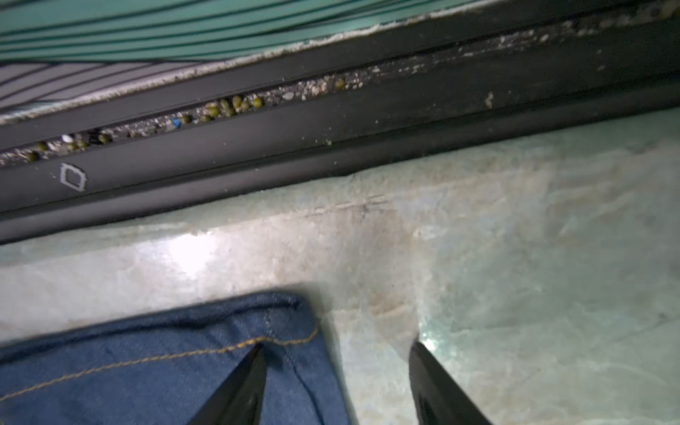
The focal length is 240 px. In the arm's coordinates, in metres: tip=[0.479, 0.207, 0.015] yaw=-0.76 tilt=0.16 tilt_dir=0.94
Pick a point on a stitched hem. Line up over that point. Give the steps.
Stitched hem: pixel (251, 341)
Where the gripper would land: (332, 355)
Offset right in the picture ≈ -0.030 m
Offset up in the picture ≈ 0.009 m
Picture right, in the arm's axes = (cos(yaw), sin(yaw)) = (cos(-0.76), sin(-0.76)) = (0.725, -0.689)
Picture up, in the arm's axes = (-sin(yaw), cos(yaw)) = (0.689, 0.725)
Move = offset right × picture right + offset up × picture up = -0.030 × (0.725, -0.689) + 0.009 × (0.689, 0.725) = (-0.016, 0.027) m
New position = tip + move = (0.479, 0.207) + (-0.016, 0.027) = (0.463, 0.234) m
Distance to move = √((-0.016)² + 0.027²) = 0.031 m
Lined up already (within 0.02 m)? 0.031 ≥ 0.02, so no
